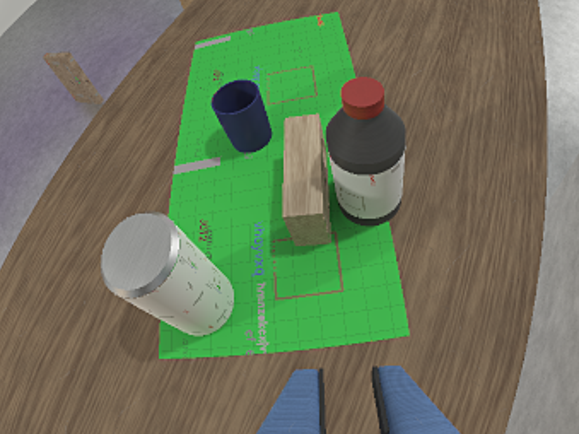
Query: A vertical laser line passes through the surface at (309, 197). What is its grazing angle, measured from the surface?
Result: 90°
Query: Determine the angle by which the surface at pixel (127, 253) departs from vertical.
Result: 90°
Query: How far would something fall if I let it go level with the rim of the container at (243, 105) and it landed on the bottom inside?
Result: 0.064 m
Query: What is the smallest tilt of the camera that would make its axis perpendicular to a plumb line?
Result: 59°
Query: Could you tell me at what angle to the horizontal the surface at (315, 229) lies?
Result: 90°
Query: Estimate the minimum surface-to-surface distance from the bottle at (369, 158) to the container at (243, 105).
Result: 0.101 m
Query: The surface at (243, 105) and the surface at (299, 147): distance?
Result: 0.122 m
